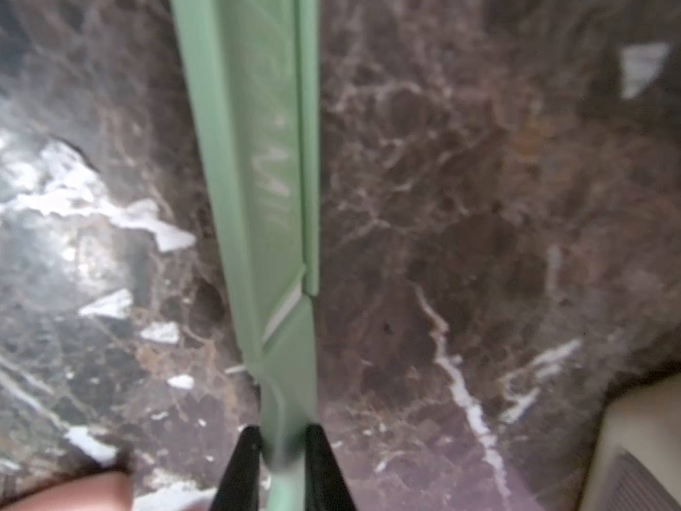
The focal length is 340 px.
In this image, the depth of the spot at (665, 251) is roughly 111 mm.
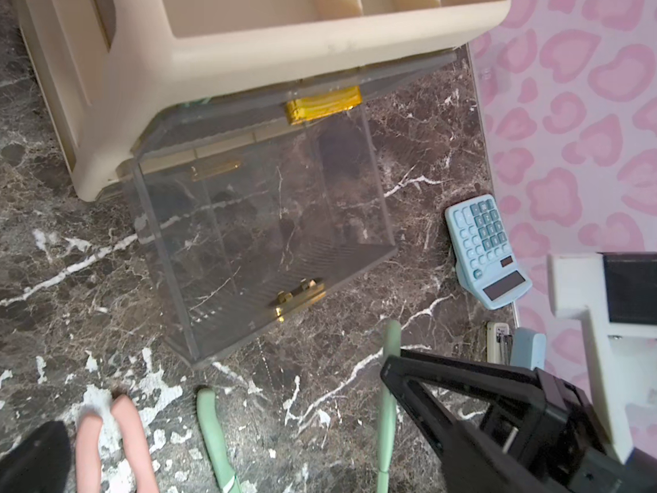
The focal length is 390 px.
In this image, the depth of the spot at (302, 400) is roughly 433 mm.
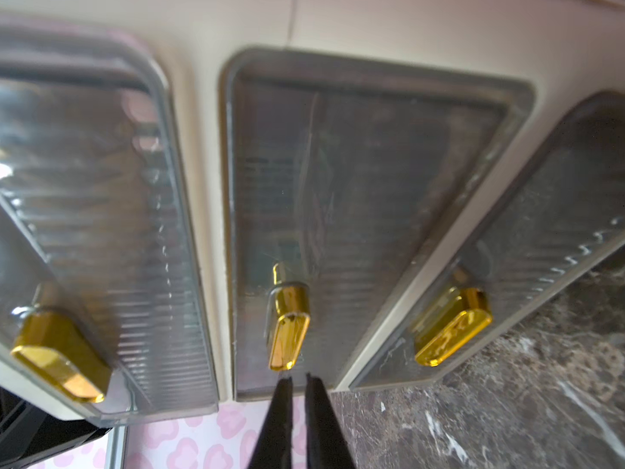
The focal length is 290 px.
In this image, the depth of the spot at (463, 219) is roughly 80 mm.
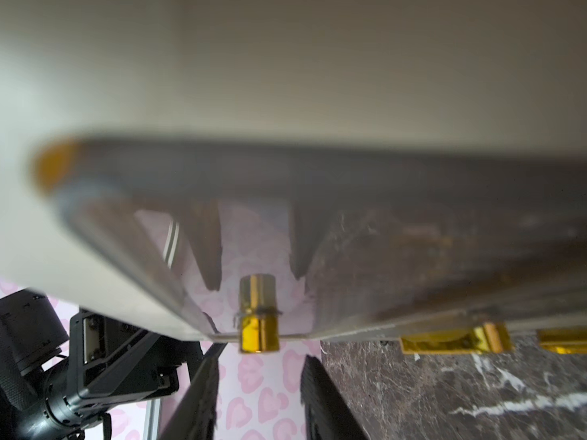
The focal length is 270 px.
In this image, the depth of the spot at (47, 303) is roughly 225 mm.
